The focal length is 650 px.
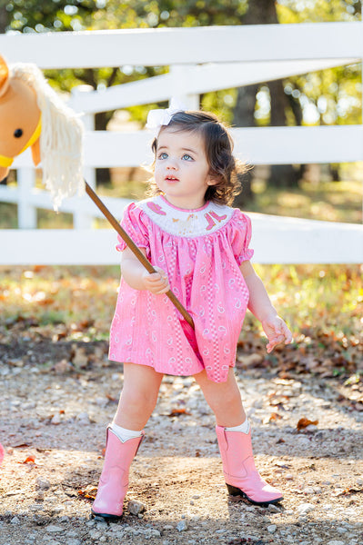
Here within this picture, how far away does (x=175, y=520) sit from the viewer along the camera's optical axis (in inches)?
83.8

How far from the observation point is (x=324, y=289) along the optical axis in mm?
5031

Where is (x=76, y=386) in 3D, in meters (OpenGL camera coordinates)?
(-0.56, -0.61, -3.51)

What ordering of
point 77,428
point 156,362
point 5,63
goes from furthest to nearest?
point 77,428 → point 156,362 → point 5,63

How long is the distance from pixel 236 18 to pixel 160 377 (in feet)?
37.8

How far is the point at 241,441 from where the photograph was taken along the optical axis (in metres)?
2.29

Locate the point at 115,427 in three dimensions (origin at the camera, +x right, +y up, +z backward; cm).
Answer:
(-22, -52, -219)

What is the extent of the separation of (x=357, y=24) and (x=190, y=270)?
2.32m

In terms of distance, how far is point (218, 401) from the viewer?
87.9 inches

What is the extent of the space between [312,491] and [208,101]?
23106 millimetres

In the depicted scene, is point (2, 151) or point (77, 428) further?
point (77, 428)

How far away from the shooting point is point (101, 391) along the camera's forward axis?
3.47 m

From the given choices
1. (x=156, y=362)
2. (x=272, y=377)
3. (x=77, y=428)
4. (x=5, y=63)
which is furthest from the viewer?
(x=272, y=377)

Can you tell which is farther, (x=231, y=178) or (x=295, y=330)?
(x=295, y=330)

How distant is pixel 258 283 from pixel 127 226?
0.51 metres

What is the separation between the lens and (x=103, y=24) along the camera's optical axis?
53.5ft

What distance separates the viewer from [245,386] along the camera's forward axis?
351 centimetres

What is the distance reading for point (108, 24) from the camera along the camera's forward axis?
53.4 feet

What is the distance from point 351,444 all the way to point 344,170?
1198 inches

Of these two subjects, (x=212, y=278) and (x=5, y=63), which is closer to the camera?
(x=5, y=63)

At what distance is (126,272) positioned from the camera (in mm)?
2117

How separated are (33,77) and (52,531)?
135cm

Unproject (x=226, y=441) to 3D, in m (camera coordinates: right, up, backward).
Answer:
(0.16, -0.59, -2.29)
